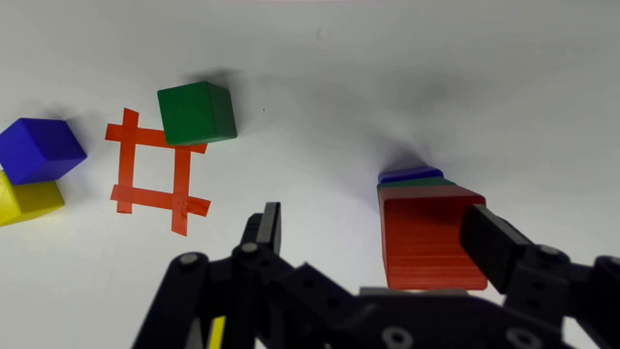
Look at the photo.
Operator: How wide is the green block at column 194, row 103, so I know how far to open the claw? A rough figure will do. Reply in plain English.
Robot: It's about 7 cm across.
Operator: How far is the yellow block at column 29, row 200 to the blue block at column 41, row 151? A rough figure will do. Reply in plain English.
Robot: roughly 6 cm
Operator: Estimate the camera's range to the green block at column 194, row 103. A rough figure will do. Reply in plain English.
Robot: The camera is 29 cm from the green block at column 194, row 103.
